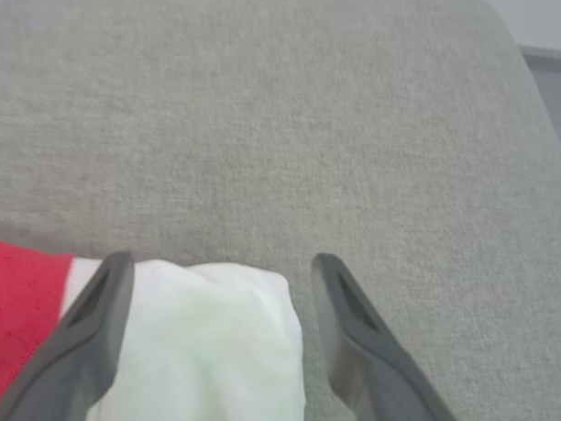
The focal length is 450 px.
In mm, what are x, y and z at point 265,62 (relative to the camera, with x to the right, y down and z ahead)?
(-9, -84, 256)

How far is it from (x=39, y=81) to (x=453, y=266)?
0.736 ft

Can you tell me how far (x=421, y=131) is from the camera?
0.266 metres

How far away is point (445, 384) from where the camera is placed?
0.685 ft

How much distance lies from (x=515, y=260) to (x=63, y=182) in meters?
0.224

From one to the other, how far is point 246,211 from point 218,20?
0.125m

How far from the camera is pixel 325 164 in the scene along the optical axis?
0.780ft

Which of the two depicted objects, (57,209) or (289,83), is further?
(289,83)

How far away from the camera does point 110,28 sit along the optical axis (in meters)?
0.237

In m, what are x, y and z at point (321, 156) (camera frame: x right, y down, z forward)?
(0.021, -0.028, 0.239)

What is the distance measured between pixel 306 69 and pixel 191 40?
6.8cm

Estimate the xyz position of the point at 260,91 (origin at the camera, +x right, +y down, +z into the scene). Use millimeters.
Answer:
(-11, -65, 246)

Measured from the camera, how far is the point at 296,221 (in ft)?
0.720

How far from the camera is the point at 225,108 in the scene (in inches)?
9.24

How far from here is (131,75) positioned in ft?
0.744

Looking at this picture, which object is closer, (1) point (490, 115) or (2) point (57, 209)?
(2) point (57, 209)

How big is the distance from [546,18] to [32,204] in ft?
2.279

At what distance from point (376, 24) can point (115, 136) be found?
0.612ft

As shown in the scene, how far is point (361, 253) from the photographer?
0.222 meters

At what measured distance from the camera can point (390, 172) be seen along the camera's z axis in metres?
0.248
